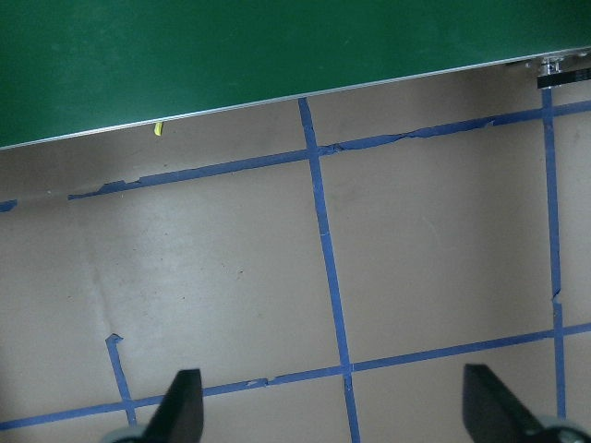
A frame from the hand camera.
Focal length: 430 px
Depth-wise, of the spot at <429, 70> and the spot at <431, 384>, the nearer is the spot at <429, 70>.
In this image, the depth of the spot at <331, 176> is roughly 17 inches.
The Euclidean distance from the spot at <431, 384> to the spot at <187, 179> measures 14 inches.
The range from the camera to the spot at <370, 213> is 18 inches.
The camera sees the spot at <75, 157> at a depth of 17 inches.
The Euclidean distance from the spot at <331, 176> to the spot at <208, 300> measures 7 inches.
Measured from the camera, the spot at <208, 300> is 18 inches away.
